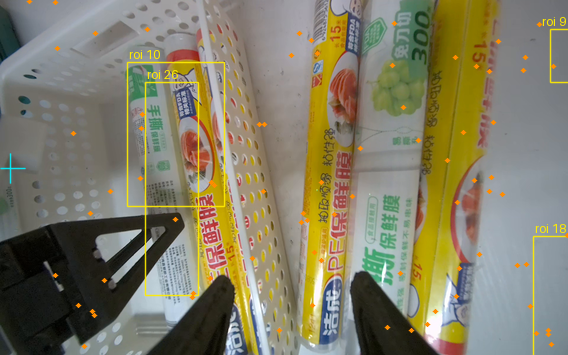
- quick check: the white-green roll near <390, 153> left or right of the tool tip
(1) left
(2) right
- 2
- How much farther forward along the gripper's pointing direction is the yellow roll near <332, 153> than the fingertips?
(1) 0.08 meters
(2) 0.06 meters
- 1
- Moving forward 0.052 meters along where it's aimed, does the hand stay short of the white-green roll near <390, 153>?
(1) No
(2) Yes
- 2
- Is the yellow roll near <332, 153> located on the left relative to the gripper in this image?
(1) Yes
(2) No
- 2
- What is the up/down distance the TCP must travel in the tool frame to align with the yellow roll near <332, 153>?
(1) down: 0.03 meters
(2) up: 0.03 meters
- 2
